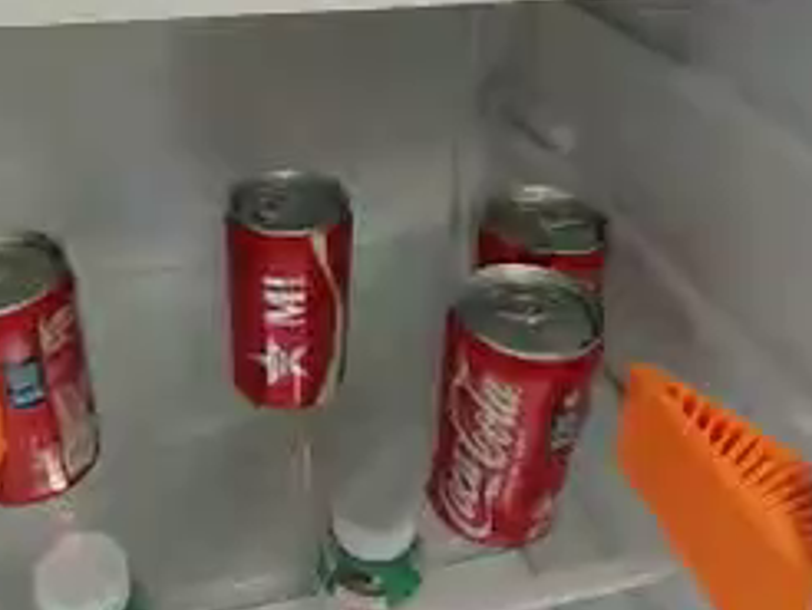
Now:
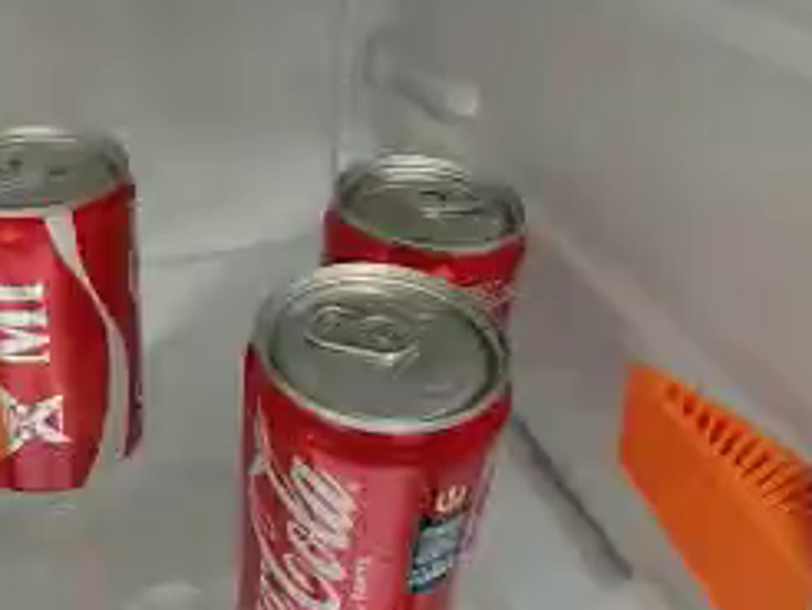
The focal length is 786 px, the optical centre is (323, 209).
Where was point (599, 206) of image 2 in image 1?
[662, 221]
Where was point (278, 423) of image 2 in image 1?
[473, 354]
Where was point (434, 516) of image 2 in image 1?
[562, 409]
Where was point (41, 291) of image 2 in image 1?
[302, 281]
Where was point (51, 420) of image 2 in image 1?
[300, 361]
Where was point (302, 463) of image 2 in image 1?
[488, 377]
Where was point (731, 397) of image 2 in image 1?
[745, 346]
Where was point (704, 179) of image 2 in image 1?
[729, 210]
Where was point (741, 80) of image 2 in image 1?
[750, 151]
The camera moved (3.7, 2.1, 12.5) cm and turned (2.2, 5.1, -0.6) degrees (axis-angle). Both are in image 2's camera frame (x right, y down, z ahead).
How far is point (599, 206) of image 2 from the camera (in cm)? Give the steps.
Match in image 1: (662, 221)
Lens distortion: small
With the camera's turn undone = (662, 221) rotated by (-2.2, -5.1, 0.6) degrees = (582, 253)
Shift in y = 253 - 206 = 47 px
Pixels from centre = 253 - 209 = 44 px
Depth = (focal length · move down - pixels from centre · move ahead) / shift = (786 · 2.1 - 44 · 12.5) / 47 = (1650.6 - 550) / 47 = 1100.6 / 47 = 23.4 cm
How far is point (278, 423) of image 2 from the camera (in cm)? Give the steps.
Match in image 1: (473, 354)
Lens distortion: small
With the camera's turn undone = (473, 354) rotated by (-2.2, -5.1, 0.6) degrees = (401, 385)
Shift in x = 401 - 278 = 123 px
Pixels from centre = 401 - 323 = 78 px
Depth = (focal length · move right - pixels from centre · move ahead) / shift = (786 · 3.7 - 78 · 12.5) / 123 = (2908.2 - 975) / 123 = 1933.2 / 123 = 15.7 cm
